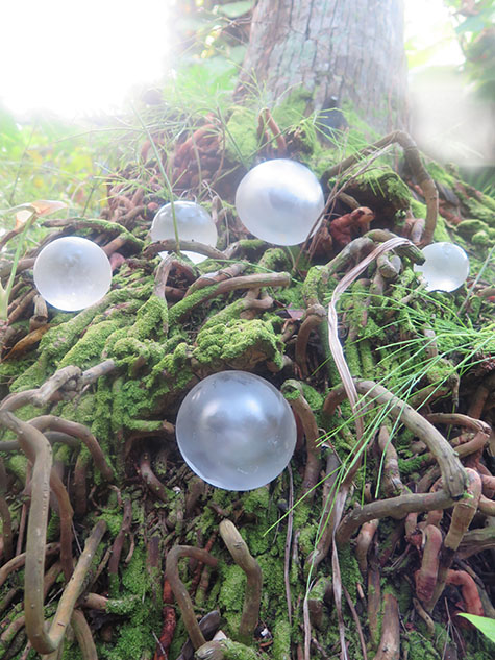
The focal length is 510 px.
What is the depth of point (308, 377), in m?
0.467
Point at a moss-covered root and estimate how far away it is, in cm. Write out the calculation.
Location: (251, 580)
Edges: (232, 522), (251, 641)
Apparent size = sqrt((251 - 232)^2 + (641 - 522)^2) = 121 px
Actual size ≈ 7.8 cm
Depth = focal length * actual size / apparent size = 510 * 7.8 / 121 = 32.9 cm
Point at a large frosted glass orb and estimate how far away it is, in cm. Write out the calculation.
Location: (236, 431)
Edges: (190, 391), (281, 470)
Apparent size = sqrt((281 - 190)^2 + (470 - 391)^2) = 121 px
Actual size ≈ 8.2 cm
Depth = focal length * actual size / apparent size = 510 * 8.2 / 121 = 34.6 cm
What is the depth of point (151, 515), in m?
0.396
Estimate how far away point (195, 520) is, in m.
0.390
